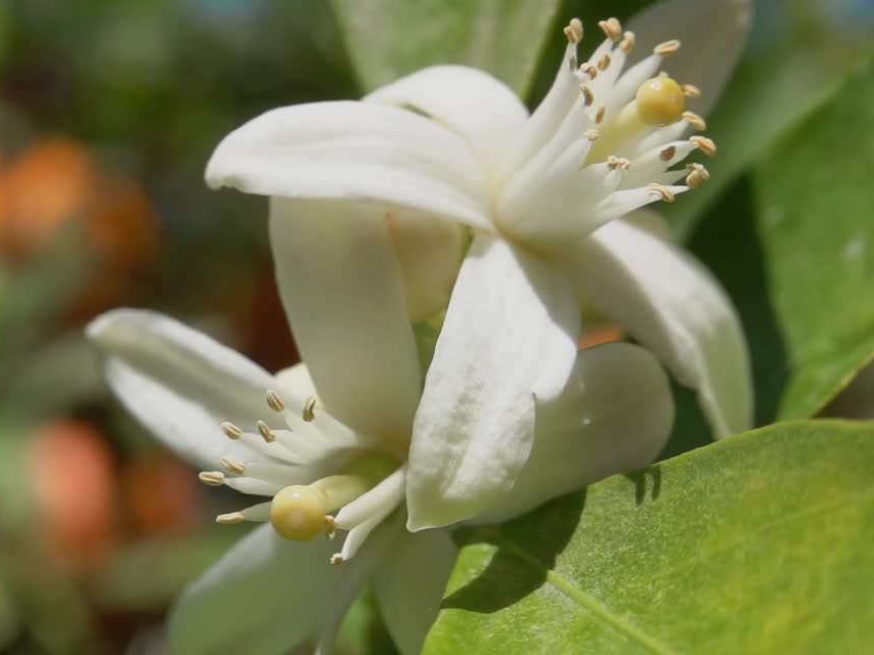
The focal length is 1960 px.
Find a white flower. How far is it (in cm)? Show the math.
Location: (344, 462)
Edges: (163, 441), (669, 426)
Apparent span = √((669 − 163)² + (441 − 426)²) = 506 px
Actual span ≈ 2.9 cm
Distance = focal length × actual span / apparent span = 1960 × 2.9 / 506 = 11.2 cm
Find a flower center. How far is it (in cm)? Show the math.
Location: (602, 141)
Edges: (518, 238), (681, 44)
Apparent span = √((681 − 518)² + (238 − 44)²) = 253 px
Actual span ≈ 1.4 cm
Distance = focal length × actual span / apparent span = 1960 × 1.4 / 253 = 10.8 cm
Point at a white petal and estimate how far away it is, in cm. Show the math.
Location: (488, 381)
Edges: (438, 525), (530, 255)
Apparent span = √((530 − 438)² + (525 − 255)²) = 285 px
Actual span ≈ 1.5 cm
Distance = focal length × actual span / apparent span = 1960 × 1.5 / 285 = 10.3 cm
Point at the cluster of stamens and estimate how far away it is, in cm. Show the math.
Location: (308, 477)
Edges: (219, 427), (397, 504)
Apparent span = √((397 − 219)² + (504 − 427)²) = 194 px
Actual span ≈ 1.1 cm
Distance = focal length × actual span / apparent span = 1960 × 1.1 / 194 = 11.1 cm
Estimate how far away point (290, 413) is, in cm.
11.1
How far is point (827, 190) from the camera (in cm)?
12.8
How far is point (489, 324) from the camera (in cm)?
10.2
